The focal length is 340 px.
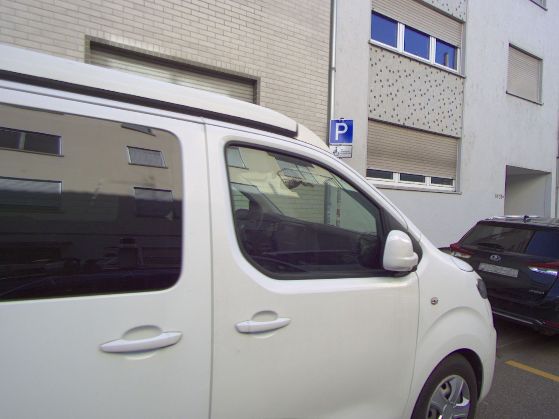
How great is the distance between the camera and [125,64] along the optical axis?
115 cm

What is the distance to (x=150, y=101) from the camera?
43.7 inches

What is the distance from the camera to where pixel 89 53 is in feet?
3.56

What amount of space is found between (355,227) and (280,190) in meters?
0.44

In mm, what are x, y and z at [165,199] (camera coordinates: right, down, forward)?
(-407, -32, 1247)

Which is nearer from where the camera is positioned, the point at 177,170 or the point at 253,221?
the point at 177,170

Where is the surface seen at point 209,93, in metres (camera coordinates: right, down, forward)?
(-0.29, -0.46, 1.43)

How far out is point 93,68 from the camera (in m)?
1.05

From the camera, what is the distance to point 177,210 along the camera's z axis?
4.21ft

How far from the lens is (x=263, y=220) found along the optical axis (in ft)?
4.81

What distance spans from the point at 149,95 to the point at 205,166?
41 cm

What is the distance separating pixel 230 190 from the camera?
4.64ft

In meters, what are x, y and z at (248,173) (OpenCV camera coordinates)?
(-0.13, -0.15, 1.44)

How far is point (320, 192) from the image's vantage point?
5.31 feet

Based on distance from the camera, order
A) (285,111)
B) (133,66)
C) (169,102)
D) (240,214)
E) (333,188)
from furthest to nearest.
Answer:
(333,188) > (285,111) > (240,214) > (169,102) > (133,66)

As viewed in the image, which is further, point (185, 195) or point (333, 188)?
point (333, 188)

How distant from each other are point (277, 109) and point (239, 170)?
1.13 feet

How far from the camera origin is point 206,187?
1.30 m

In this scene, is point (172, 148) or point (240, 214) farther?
point (240, 214)

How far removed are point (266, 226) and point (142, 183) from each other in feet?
1.71

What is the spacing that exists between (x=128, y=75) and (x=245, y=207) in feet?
1.98

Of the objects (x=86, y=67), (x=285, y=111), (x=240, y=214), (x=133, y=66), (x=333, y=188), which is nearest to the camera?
(x=86, y=67)

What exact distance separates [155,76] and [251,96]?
375mm
